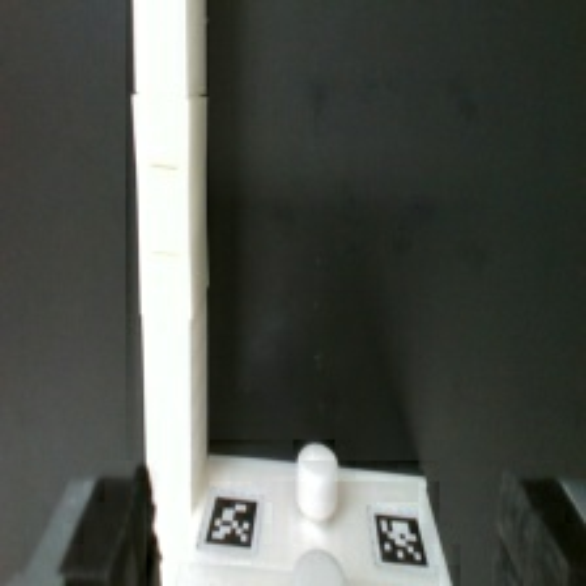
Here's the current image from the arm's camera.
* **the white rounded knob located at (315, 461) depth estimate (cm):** 18.5
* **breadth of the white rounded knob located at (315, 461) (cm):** 1.8
